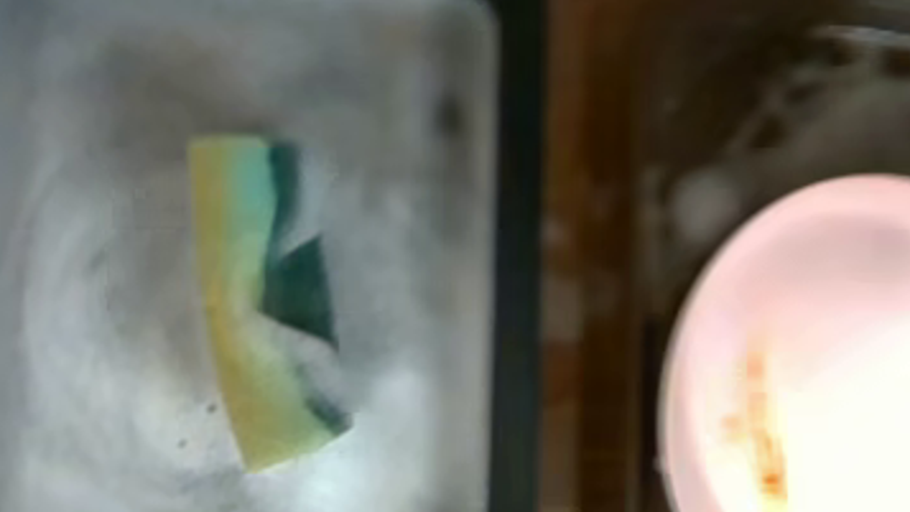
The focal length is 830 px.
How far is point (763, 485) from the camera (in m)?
0.321
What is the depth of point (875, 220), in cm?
33.5
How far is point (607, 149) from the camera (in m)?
0.319
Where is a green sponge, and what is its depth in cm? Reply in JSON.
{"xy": [261, 266], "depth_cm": 23.1}
